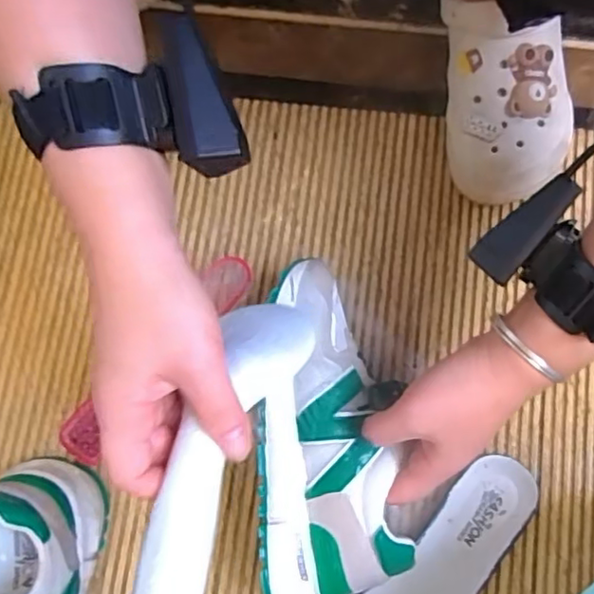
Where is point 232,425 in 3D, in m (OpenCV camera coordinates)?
(-0.030, 0.065, 0.313)

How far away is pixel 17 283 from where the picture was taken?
1.845ft

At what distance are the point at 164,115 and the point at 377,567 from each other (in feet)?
0.947

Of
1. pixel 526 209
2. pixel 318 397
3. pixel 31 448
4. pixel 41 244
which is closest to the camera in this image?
pixel 526 209

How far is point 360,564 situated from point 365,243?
0.259m

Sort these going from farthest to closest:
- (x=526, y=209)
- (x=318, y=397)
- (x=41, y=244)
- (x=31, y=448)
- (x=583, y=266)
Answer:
(x=41, y=244) → (x=31, y=448) → (x=318, y=397) → (x=526, y=209) → (x=583, y=266)

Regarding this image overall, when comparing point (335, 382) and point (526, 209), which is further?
point (335, 382)

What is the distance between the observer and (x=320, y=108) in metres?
0.568

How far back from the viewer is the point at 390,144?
0.546 metres

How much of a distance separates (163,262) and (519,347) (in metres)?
0.190

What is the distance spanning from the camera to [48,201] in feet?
1.892

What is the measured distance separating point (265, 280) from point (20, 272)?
20.4cm

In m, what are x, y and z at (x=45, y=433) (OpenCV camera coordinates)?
(-0.191, 0.109, 0.512)

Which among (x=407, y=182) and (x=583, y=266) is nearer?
(x=583, y=266)

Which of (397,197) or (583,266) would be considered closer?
(583,266)

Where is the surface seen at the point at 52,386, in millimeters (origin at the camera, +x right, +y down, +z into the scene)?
(-188, 74, 524)

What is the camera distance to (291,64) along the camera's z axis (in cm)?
61.0

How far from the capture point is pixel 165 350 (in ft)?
0.999

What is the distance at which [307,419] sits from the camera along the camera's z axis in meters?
0.398

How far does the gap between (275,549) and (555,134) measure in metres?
0.379

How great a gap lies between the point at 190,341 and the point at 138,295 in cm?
3.1

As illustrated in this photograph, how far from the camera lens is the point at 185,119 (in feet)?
1.070

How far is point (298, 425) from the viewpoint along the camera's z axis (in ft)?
1.305
